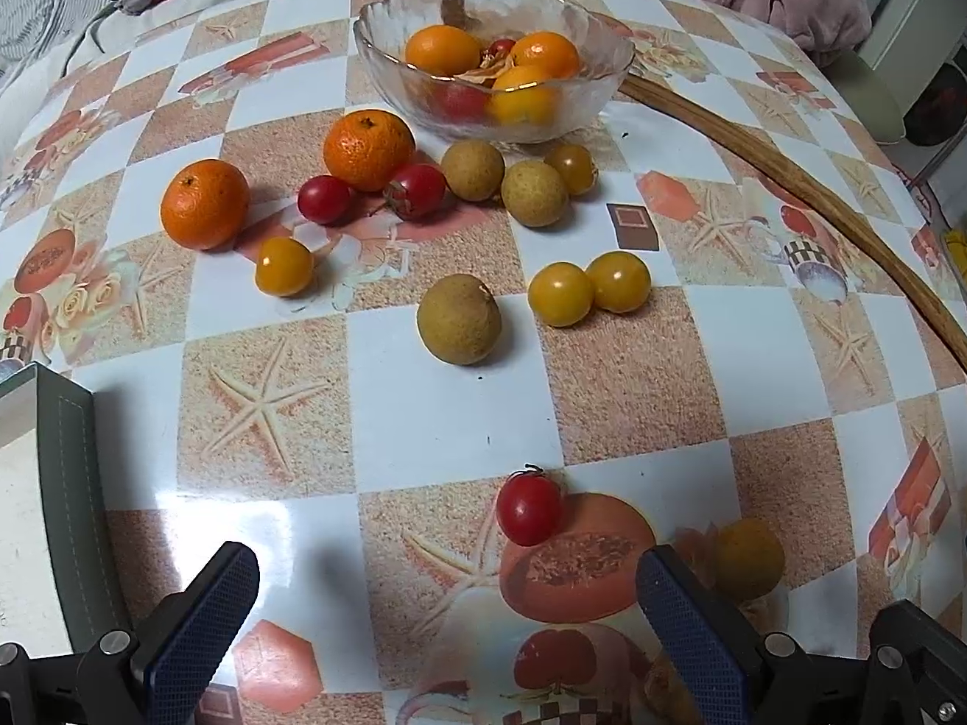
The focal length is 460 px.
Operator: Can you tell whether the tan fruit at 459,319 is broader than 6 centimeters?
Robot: no
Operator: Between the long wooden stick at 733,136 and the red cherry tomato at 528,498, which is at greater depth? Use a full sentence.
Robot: Between the long wooden stick at 733,136 and the red cherry tomato at 528,498, the greater distance from the camera belongs to the long wooden stick.
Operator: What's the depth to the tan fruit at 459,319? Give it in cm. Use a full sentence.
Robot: From the lens, the tan fruit at 459,319 is about 13.2 centimeters away.
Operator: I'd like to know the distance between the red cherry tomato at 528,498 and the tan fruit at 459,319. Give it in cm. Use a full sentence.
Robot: The actual distance between the red cherry tomato at 528,498 and the tan fruit at 459,319 is close to 5.6 centimeters.
